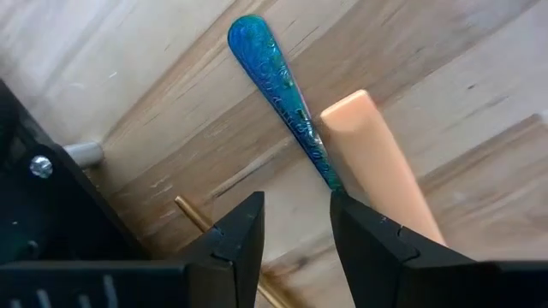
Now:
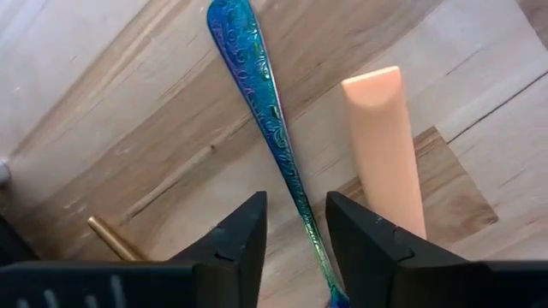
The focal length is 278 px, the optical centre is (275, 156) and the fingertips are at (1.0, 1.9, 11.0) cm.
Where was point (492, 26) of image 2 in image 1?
out of view
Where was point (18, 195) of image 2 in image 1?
[109, 174]
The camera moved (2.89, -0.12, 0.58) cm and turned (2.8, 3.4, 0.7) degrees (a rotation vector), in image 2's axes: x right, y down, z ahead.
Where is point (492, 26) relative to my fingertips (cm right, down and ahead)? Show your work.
In image 1: out of view, so can't triangulate
Estimated depth ≈ 9.3 cm
Right of the camera = (x − centre x) × depth / focal length = (492 − 275) × 9.3 / 278 = 7.3 cm
Down from the camera = (y − centre y) × depth / focal length = (26 − 156) × 9.3 / 278 = -4.3 cm
From the fingertips = (right, down, depth) − fingertips = (7.3, -4.3, 9.3) − (1.0, 1.9, 11.0) = (6.3, -6.2, -1.7) cm
Would the fingertips close on that exact spot? no
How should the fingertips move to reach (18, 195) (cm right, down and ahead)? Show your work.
In image 1: (109, 174)
Lens distortion: small
Without the rotation = (109, 174) rotated by (-2.8, -3.4, -0.7) degrees = (85, 191)
Shift in x = 85 − 18 = 67 px
Pixels from centre = 85 − 275 = -190 px
Depth = (focal length × move right − pixels from centre × move ahead) / shift = (278 × 2.89 − (-190) × 0.58) / 67 = (803.42 − (-110.2)) / 67 = 913.62 / 67 = 13.6 cm
Right of the camera ≈ -12.8 cm
Down from the camera ≈ 1.9 cm
From the fingertips = (right, down, depth) − fingertips = (-12.8, 1.9, 13.6) − (1.0, 1.9, 11.0) = (-13.8, 0.0, 2.6) cm
Would the fingertips close on that exact spot? no
